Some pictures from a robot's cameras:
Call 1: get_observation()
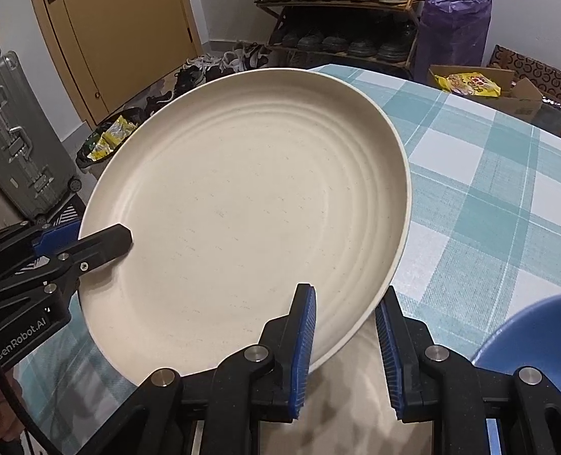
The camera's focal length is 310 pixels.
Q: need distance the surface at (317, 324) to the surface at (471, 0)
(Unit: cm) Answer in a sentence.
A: My estimate is 86.7 cm.
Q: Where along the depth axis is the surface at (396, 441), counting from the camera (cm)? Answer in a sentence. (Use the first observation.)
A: It's roughly 16.0 cm from the lens.
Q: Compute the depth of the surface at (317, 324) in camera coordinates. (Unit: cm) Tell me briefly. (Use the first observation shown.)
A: Approximately 12.5 cm.
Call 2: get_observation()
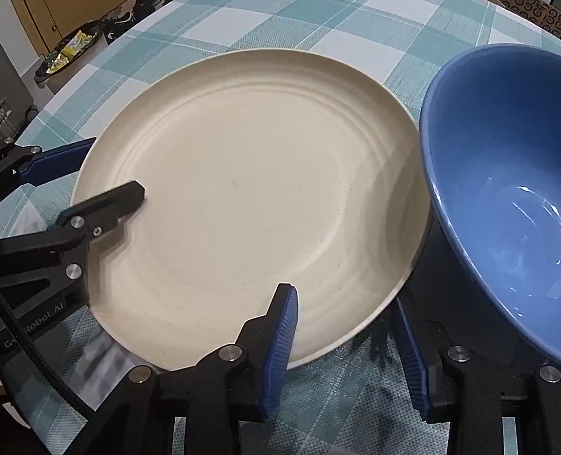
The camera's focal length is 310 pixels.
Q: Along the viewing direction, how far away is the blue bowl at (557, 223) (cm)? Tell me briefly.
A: About 13.7 cm.
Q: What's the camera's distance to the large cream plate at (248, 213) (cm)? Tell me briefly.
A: Somewhere near 16.5 cm.
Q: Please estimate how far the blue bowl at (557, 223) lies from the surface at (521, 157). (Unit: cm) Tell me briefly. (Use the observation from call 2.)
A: Close to 5.0 cm.
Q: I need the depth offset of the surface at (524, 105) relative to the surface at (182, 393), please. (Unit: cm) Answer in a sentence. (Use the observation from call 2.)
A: The surface at (524, 105) sits 5.8 cm further back.
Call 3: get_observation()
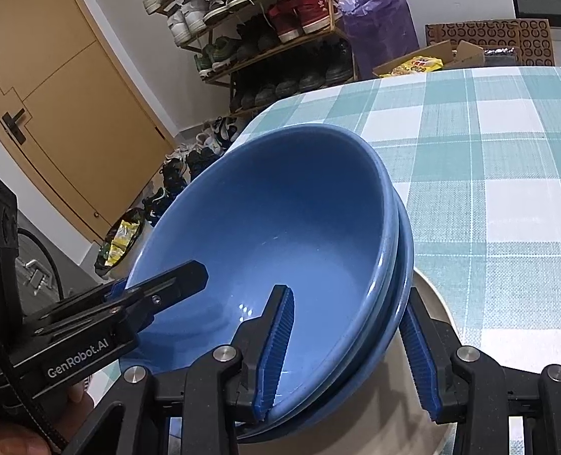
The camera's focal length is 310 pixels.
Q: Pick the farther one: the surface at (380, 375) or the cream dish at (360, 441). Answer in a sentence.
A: I'd go with the surface at (380, 375).
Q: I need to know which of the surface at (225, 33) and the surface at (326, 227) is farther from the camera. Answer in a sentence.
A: My answer is the surface at (225, 33).
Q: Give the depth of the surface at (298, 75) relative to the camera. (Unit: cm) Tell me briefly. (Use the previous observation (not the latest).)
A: Around 19.0 cm.
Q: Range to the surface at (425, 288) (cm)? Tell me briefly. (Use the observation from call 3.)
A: Somewhere near 17.0 cm.
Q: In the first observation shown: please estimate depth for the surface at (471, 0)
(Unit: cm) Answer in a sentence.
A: Its depth is about 52.3 cm.
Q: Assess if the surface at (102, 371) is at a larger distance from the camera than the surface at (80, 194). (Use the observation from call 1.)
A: nope
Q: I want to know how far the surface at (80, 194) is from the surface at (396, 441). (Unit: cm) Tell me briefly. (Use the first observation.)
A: About 148.6 cm, straight-line.
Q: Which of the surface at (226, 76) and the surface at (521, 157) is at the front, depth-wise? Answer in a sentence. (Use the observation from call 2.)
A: I'd say the surface at (521, 157).
